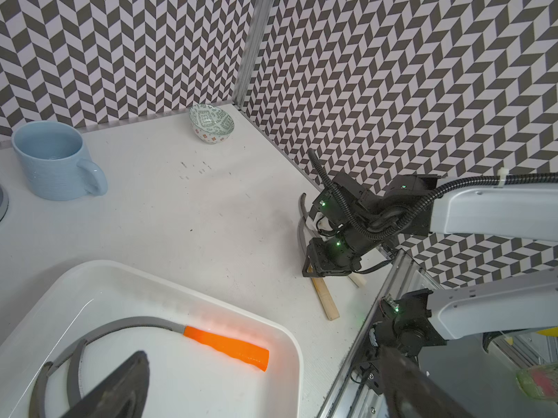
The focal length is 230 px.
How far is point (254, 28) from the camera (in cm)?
69.4
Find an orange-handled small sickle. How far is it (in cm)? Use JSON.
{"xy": [237, 349], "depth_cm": 38.3}
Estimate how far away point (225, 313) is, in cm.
37.0
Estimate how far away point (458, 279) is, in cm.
64.8
